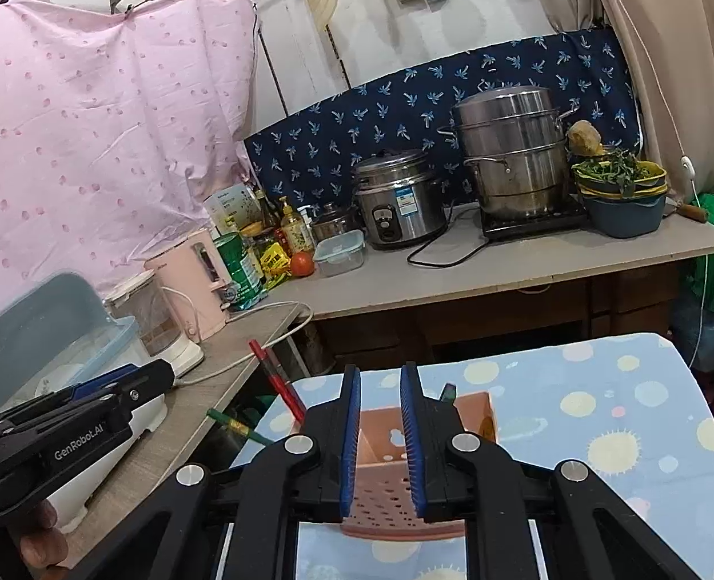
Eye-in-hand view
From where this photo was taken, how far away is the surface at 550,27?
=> 86 centimeters.
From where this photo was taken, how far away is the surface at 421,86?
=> 101 centimeters.
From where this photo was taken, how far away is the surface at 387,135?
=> 114 centimeters.
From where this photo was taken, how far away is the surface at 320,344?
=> 100 centimeters.
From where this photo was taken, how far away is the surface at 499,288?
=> 66 centimeters.
